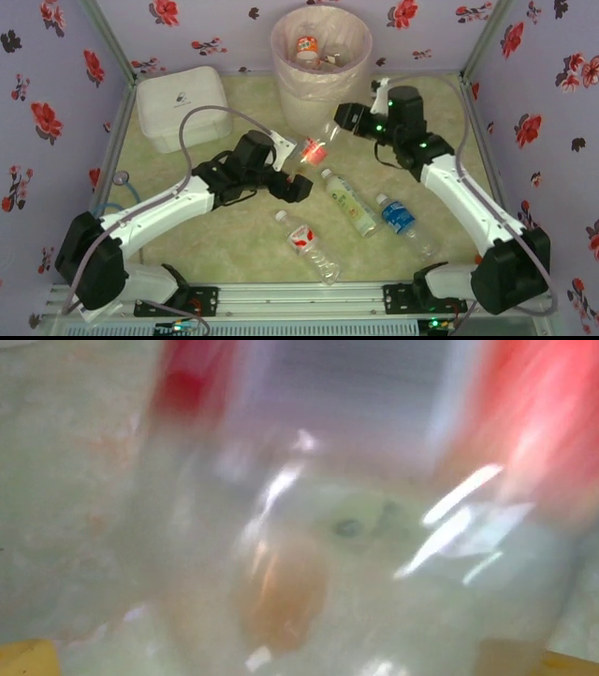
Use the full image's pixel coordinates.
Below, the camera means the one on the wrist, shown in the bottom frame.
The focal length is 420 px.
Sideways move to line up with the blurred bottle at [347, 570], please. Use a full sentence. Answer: Seen from the wrist camera, the blurred bottle at [347, 570] is offset from the fingertips by 2.0 in right.
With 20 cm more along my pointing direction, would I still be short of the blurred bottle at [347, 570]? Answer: No.
